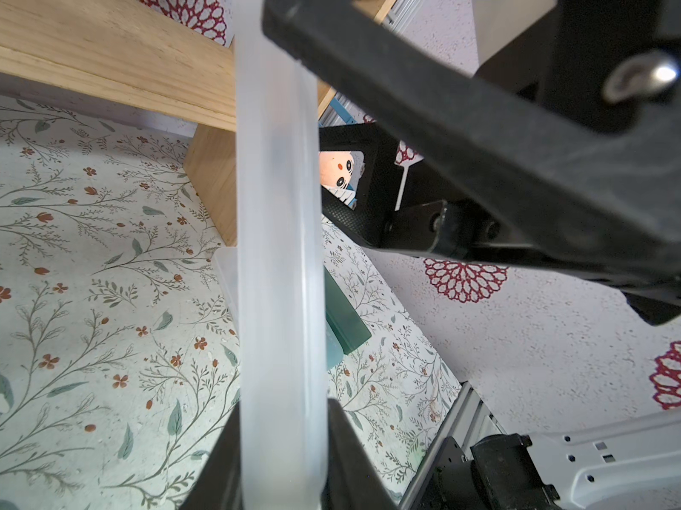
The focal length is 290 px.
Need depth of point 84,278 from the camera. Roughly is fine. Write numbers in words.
Twenty-eight centimetres
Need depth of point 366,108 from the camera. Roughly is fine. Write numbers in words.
Six centimetres
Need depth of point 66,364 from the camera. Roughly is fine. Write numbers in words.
Twenty-three centimetres
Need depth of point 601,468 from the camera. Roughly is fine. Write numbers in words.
Thirty-three centimetres
